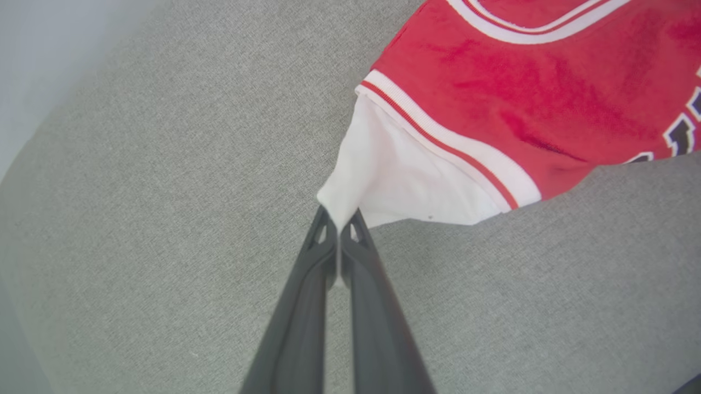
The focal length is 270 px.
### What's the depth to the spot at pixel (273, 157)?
0.194 m from the camera.

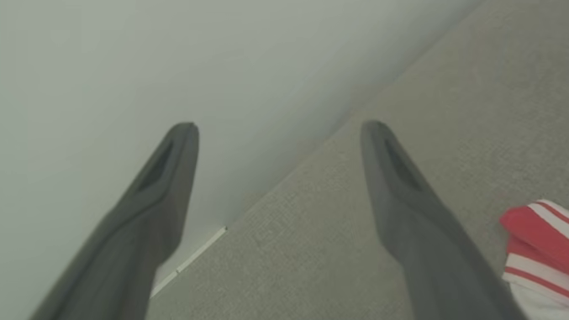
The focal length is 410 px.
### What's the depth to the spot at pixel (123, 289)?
0.069 m from the camera.

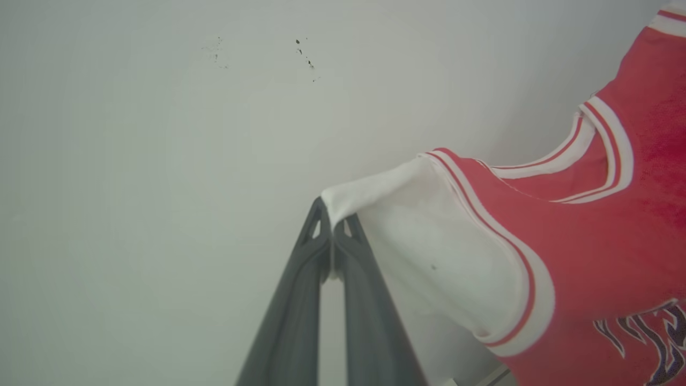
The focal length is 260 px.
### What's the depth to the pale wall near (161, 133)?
0.298 m from the camera.

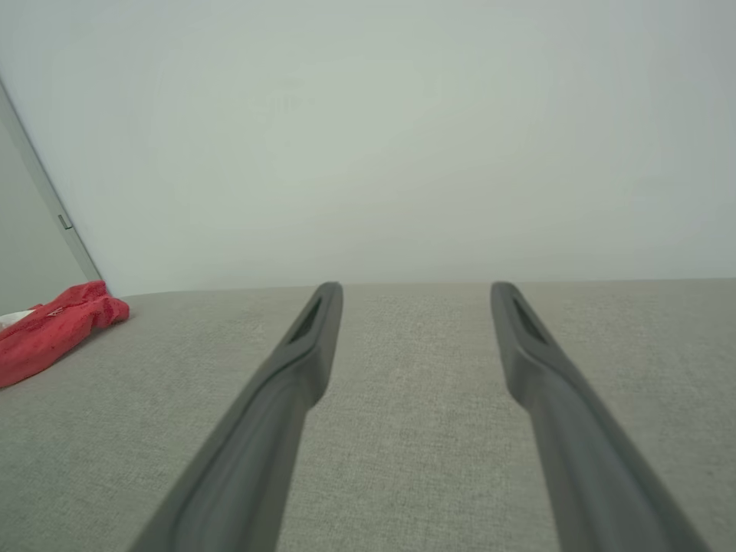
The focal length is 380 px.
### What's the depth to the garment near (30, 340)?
0.466 m from the camera.

